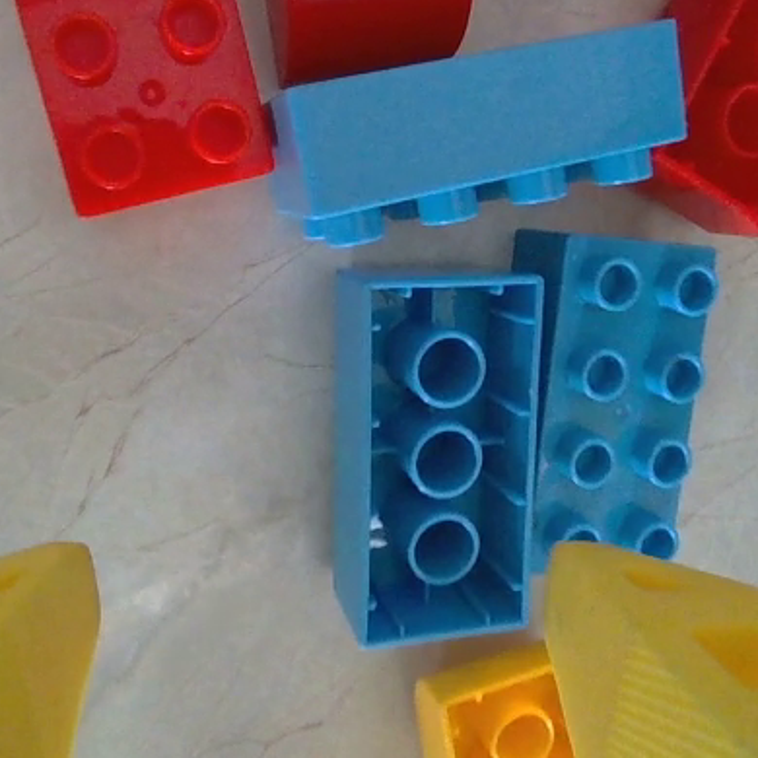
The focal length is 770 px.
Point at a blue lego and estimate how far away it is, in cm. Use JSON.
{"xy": [428, 140], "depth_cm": 11.2}
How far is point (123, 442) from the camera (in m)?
0.140
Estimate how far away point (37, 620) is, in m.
0.075
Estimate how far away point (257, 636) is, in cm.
15.1
